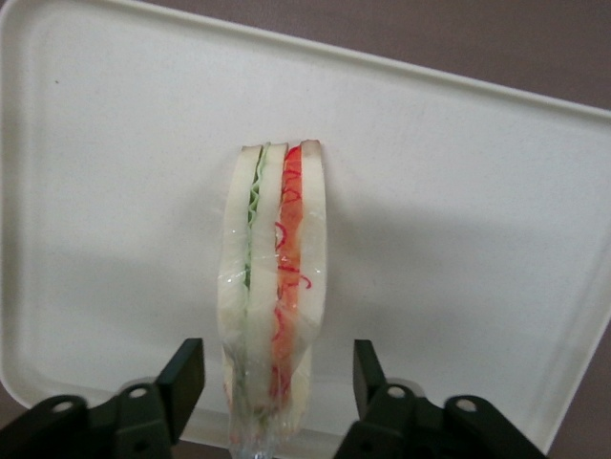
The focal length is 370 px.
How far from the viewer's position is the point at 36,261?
23.6 cm

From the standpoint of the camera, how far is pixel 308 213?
6.35 inches

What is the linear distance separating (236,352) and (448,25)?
197 mm

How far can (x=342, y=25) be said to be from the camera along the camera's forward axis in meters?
0.199

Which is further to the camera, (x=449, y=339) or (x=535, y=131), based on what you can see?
(x=449, y=339)

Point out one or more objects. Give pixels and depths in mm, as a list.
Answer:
- tray (458, 191): 220 mm

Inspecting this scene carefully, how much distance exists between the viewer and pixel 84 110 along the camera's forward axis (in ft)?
0.698

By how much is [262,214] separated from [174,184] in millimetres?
89

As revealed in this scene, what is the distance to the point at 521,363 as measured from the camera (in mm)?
249

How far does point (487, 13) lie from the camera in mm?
196

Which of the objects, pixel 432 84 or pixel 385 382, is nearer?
pixel 385 382

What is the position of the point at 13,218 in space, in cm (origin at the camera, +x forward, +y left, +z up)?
(22.7, 18.2, 1.0)

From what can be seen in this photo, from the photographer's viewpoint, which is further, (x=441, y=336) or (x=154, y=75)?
(x=441, y=336)

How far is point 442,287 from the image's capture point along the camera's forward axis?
0.236 metres

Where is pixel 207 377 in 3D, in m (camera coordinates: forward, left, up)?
(0.256, 0.070, -0.099)

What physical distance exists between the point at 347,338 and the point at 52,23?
0.825 feet

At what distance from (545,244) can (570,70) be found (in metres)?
0.099

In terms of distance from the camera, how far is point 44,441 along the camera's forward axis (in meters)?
0.091
